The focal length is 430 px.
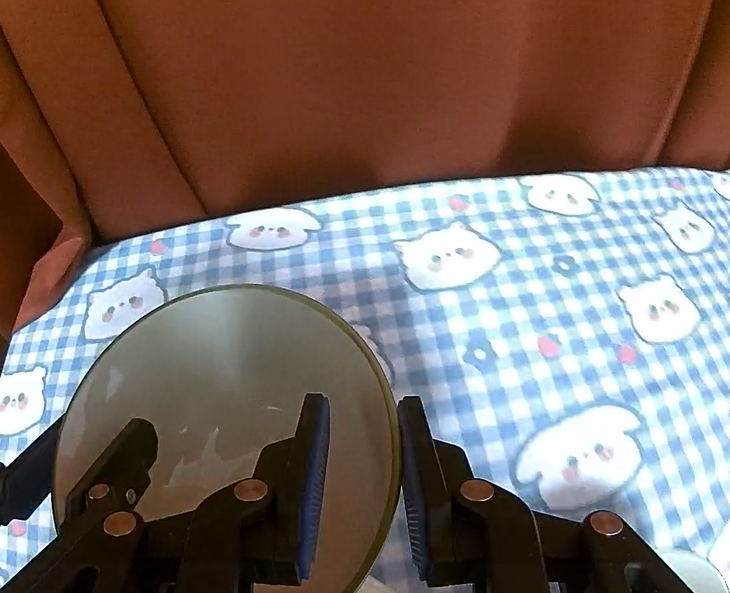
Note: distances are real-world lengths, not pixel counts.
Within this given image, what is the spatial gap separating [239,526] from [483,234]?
398 millimetres

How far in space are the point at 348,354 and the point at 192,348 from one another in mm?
63

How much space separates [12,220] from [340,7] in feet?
1.515

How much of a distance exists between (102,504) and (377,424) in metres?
0.079

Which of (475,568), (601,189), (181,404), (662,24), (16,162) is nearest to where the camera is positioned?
(475,568)

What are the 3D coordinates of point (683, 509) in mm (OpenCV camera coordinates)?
(253, 167, 235)

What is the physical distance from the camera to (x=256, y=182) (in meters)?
0.434

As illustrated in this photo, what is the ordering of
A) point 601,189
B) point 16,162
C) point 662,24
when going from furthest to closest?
point 601,189, point 662,24, point 16,162

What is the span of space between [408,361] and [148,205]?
316 millimetres

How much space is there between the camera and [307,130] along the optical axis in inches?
15.41

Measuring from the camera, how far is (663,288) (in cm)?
36.9

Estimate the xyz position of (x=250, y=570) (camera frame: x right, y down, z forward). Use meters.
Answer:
(-0.020, 0.048, 0.062)

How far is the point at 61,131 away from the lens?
293mm

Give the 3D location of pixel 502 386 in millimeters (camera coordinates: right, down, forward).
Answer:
(109, 70, 319)

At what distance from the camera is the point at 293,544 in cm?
6.6

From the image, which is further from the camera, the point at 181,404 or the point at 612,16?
the point at 612,16

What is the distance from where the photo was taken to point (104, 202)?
384 millimetres

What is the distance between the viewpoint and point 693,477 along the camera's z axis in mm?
249

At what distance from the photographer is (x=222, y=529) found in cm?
6.5

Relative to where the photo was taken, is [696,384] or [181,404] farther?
[696,384]

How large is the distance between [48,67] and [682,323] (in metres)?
0.628

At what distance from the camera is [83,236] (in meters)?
0.365
